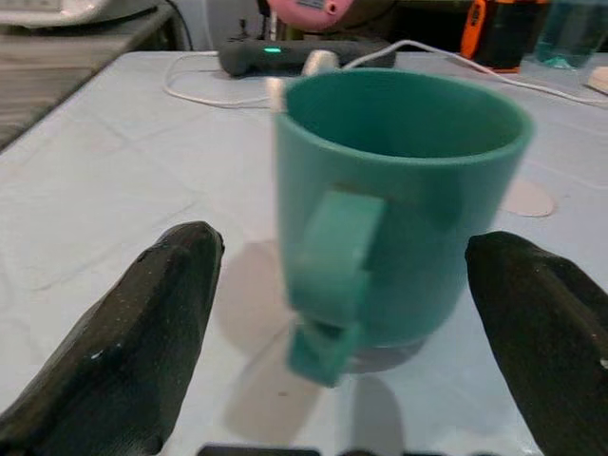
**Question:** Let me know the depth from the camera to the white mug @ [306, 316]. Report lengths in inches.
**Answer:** no white mug in view

